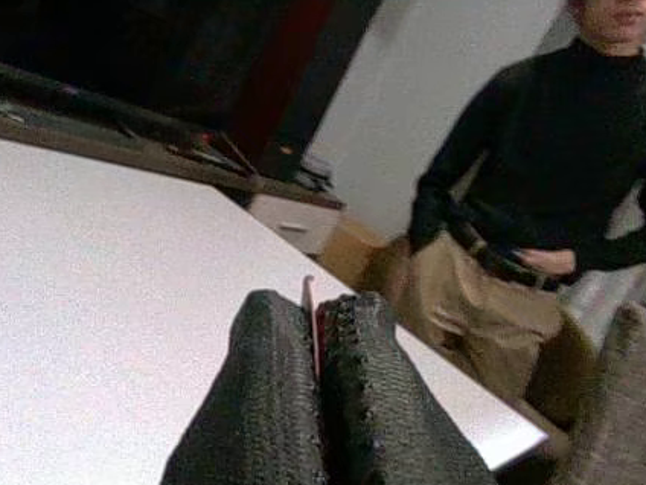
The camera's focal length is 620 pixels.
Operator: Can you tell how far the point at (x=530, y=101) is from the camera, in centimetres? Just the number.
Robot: 128.7
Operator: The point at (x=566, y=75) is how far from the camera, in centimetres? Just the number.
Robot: 127.5
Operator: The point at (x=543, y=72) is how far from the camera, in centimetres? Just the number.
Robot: 130.0
